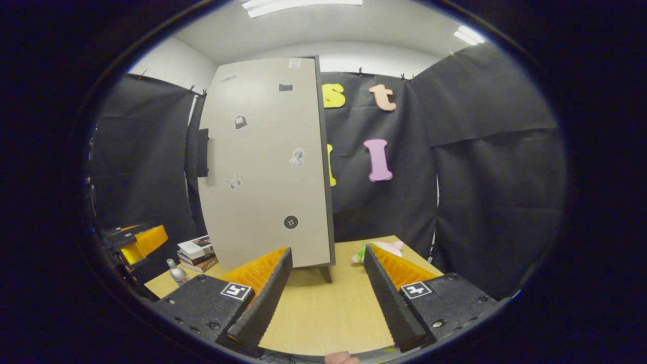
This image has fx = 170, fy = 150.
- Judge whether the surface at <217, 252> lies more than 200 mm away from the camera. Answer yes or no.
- yes
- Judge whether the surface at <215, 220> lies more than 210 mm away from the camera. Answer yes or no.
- yes
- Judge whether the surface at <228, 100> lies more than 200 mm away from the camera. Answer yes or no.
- yes
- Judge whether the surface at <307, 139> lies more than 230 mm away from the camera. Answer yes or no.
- yes
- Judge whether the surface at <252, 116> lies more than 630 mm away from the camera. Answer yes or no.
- no
